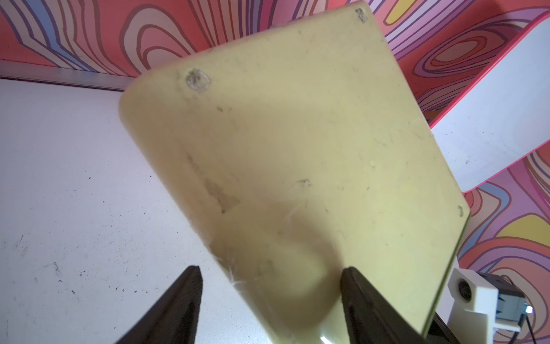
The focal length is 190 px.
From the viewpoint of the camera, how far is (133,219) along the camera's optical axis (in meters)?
0.25

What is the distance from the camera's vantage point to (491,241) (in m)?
0.51

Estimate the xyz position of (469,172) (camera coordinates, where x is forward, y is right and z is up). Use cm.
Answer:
(41.7, 42.0, -0.5)

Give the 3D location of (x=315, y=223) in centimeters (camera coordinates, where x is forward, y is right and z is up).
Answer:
(9.4, 1.9, -2.5)

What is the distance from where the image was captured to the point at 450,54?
355mm

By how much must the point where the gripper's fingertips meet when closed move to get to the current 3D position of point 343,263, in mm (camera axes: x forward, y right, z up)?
(2, 34, 6)

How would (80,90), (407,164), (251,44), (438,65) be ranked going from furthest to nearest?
(438,65)
(80,90)
(407,164)
(251,44)

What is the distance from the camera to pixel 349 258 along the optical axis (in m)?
0.10

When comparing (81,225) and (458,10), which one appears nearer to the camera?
(81,225)

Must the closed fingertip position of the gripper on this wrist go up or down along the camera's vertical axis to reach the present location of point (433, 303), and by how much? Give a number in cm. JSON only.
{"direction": "down", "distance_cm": 3.4}

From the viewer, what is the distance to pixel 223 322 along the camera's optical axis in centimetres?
26.8

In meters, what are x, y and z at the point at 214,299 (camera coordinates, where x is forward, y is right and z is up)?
(0.269, -0.087, -0.170)

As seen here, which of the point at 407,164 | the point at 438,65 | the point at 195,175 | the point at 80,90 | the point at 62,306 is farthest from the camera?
the point at 438,65

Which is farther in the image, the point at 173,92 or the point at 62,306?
the point at 62,306

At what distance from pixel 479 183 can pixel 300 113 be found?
0.61 meters

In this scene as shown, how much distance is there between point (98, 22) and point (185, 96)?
244 mm

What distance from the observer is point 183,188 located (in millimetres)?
77

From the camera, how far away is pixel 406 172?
0.458 ft

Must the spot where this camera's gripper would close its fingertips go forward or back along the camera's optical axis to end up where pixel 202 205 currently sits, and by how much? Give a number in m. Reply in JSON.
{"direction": "back", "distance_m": 0.019}

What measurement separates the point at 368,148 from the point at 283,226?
0.08 m

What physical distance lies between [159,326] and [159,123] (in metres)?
0.07

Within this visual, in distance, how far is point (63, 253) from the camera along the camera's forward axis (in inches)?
8.56

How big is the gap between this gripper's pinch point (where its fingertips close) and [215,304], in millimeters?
229

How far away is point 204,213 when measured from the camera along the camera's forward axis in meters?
0.08

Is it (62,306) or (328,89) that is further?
(62,306)

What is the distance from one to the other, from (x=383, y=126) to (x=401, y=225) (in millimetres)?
64

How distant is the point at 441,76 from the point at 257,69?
50.5 centimetres
